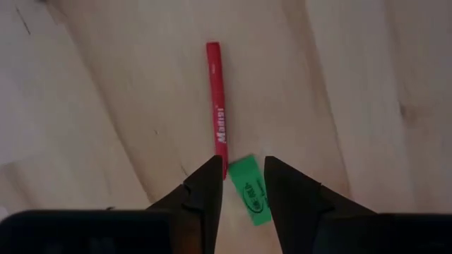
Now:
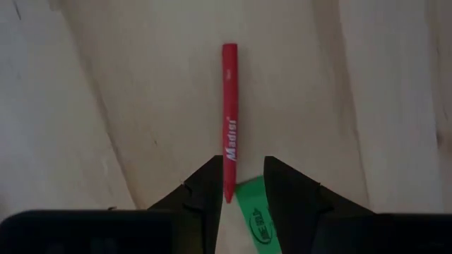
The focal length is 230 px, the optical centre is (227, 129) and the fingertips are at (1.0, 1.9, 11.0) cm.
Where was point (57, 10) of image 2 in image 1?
[61, 24]
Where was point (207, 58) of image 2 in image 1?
[193, 55]
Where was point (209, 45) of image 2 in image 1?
[193, 43]
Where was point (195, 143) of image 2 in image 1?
[190, 131]
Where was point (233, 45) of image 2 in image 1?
[216, 43]
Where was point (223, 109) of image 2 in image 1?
[211, 99]
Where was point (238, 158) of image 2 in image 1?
[228, 141]
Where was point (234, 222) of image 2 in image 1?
[230, 196]
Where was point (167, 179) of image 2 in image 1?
[169, 164]
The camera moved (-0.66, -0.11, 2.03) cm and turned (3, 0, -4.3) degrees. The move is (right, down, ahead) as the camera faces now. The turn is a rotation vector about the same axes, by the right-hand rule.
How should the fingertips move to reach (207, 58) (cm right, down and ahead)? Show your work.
Match in image 1: (193, 55)
Lens distortion: small
Corrected for the turn = (193, 55) rotated by (-3, 0, 4.3) degrees = (199, 66)
Disparity in x = 199 − 207 = -8 px, too small to triangulate
Depth by eye ≈ 12.5 cm
Right of the camera = (x − centre x) × depth ÷ focal length = (207 − 227) × 12.5 ÷ 230 = -1.1 cm
Down from the camera = (y − centre y) × depth ÷ focal length = (58 − 129) × 12.5 ÷ 230 = -3.9 cm
From the fingertips = (right, down, depth) − fingertips = (-1.1, -3.9, 12.5) − (1.0, 1.9, 11.0) = (-2.1, -5.8, 1.5) cm
Between the fingers? no
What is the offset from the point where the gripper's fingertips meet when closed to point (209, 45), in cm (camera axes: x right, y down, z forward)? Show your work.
Match in image 1: (193, 43)
Lens distortion: small
Corrected for the turn = (193, 43) rotated by (-3, 0, 4.3) degrees = (200, 54)
Disparity in x = 200 − 209 = -9 px, too small to triangulate
Depth by eye ≈ 12.3 cm
Right of the camera = (x − centre x) × depth ÷ focal length = (209 − 227) × 12.3 ÷ 230 = -1.0 cm
Down from the camera = (y − centre y) × depth ÷ focal length = (45 − 129) × 12.3 ÷ 230 = -4.5 cm
From the fingertips = (right, down, depth) − fingertips = (-1.0, -4.5, 12.3) − (1.0, 1.9, 11.0) = (-2.0, -6.4, 1.3) cm
Between the fingers? no
